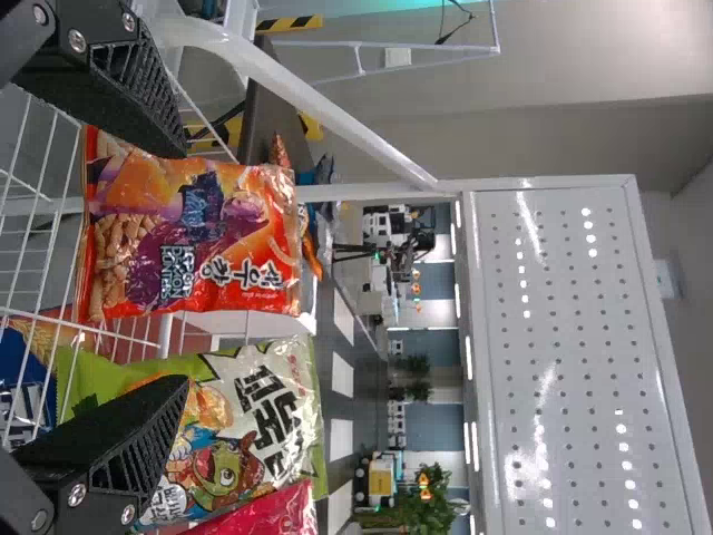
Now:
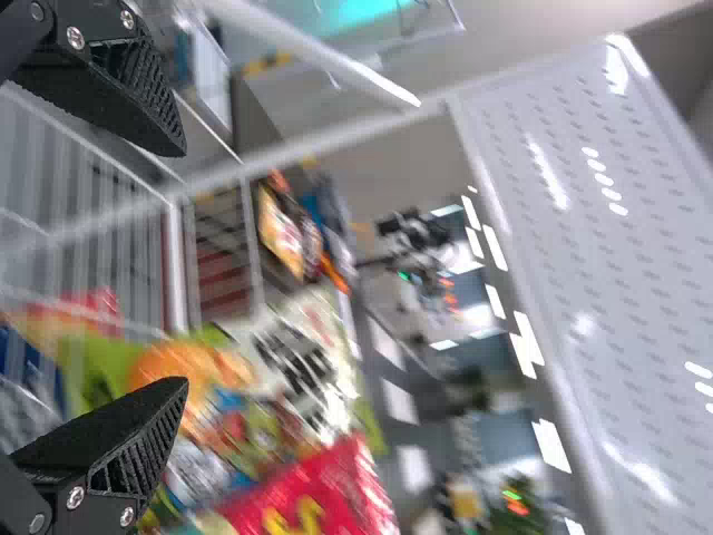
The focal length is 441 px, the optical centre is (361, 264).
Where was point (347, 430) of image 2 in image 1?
[297, 473]
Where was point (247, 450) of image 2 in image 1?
[209, 486]
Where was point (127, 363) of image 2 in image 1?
[117, 388]
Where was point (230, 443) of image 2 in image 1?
[195, 477]
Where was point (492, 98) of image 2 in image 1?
[503, 201]
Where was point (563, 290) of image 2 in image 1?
[514, 401]
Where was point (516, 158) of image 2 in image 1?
[508, 267]
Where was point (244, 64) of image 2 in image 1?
[271, 21]
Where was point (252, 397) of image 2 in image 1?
[224, 438]
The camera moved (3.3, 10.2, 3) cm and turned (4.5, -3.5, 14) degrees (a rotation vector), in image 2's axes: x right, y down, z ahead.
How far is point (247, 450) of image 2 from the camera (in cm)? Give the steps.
Same point in image 1: (209, 486)
Lens distortion: small
Without the rotation = (209, 486) rotated by (-4.5, 3.5, -14) degrees = (296, 556)
Disparity in y = 556 − 450 = 106 px
Pixels from centre = 556 − 264 = 292 px
Depth = (focal length × move down − pixels from centre × move ahead) / disparity = (441 × 10.2 − 292 × 3) / 106 = (4498.2 − 876) / 106 = 3622.2 / 106 = 34.2 cm
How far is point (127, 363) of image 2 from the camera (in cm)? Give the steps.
Same point in image 1: (117, 388)
Lens distortion: small
Without the rotation = (117, 388) rotated by (-4.5, 3.5, -14) degrees = (185, 475)
Disparity in y = 475 − 363 = 112 px
Pixels from centre = 475 − 264 = 211 px
Depth = (focal length × move down − pixels from centre × move ahead) / disparity = (441 × 10.2 − 211 × 3) / 112 = (4498.2 − 633) / 112 = 3865.2 / 112 = 34.5 cm
